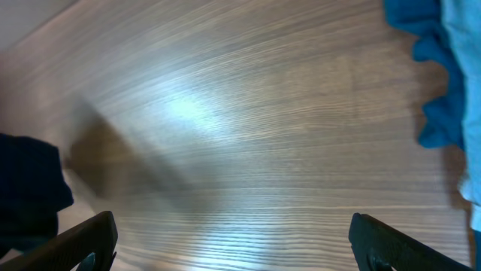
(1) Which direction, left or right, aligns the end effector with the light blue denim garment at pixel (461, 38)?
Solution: right
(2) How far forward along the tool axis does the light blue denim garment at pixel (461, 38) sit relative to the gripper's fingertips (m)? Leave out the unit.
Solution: 0.195
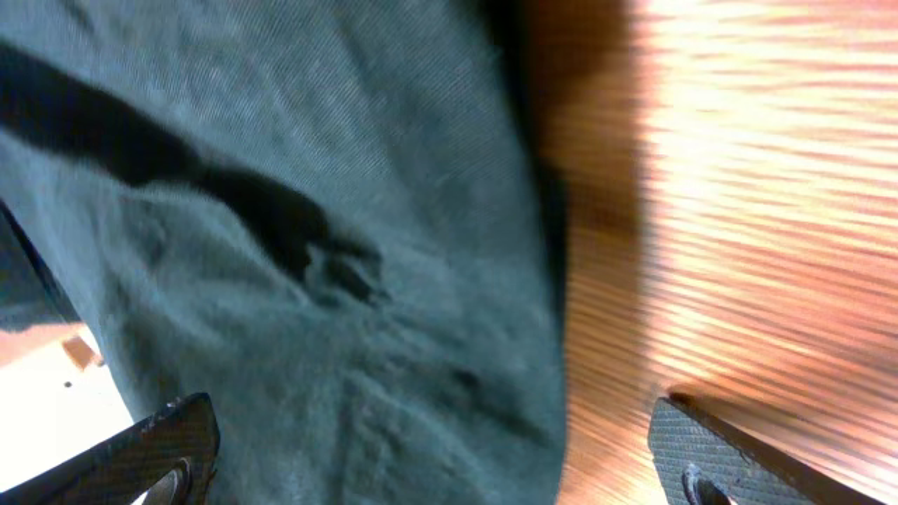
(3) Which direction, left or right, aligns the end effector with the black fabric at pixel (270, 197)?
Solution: left
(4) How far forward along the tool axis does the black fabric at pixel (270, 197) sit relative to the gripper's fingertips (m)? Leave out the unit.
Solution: 0.049
